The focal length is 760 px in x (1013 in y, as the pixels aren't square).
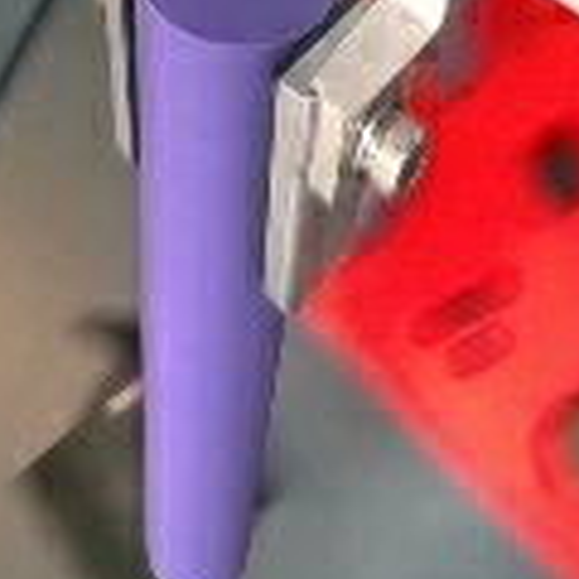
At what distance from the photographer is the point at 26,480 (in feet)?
1.493

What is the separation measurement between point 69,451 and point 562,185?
310mm

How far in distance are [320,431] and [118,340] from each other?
0.409 feet

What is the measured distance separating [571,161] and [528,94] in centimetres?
3.2

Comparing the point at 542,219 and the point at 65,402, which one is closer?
the point at 542,219

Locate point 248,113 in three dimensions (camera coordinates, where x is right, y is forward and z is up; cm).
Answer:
(-0.7, 12.2, 2.1)

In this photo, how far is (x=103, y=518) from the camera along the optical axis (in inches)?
18.17

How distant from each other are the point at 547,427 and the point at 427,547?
94mm

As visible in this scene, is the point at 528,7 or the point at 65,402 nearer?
the point at 528,7

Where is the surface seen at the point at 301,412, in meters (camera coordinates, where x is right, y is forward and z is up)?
(0.006, 0.448, -0.055)

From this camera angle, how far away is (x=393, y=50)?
0.109 metres

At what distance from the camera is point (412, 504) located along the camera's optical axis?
428 mm

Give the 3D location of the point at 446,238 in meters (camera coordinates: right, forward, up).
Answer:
(0.076, 0.383, 0.018)

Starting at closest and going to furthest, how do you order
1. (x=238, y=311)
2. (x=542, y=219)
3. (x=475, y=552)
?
(x=238, y=311)
(x=542, y=219)
(x=475, y=552)

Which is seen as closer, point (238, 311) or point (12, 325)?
point (238, 311)

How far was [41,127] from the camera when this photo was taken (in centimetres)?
50.5

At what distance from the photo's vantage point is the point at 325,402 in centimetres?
44.4

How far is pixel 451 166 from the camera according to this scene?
38.4cm

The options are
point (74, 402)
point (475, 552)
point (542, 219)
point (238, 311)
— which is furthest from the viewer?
point (74, 402)

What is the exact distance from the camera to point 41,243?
0.500 meters

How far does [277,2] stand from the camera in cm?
12.0

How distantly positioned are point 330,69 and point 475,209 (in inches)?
11.15

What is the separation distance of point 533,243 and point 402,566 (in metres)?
0.153
